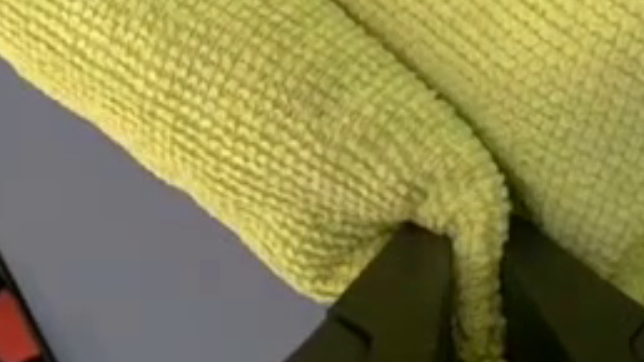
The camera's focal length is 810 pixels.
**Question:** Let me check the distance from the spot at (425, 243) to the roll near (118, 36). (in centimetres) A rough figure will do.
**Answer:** 6 cm.

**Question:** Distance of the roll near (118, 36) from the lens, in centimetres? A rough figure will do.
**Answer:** 12 cm.

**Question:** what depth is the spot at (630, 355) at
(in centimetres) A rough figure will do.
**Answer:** 7 cm.

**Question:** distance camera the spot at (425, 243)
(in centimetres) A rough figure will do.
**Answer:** 9 cm.

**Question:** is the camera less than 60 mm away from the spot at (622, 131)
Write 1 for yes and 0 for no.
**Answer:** 0

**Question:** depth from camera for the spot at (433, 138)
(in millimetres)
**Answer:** 102 mm.

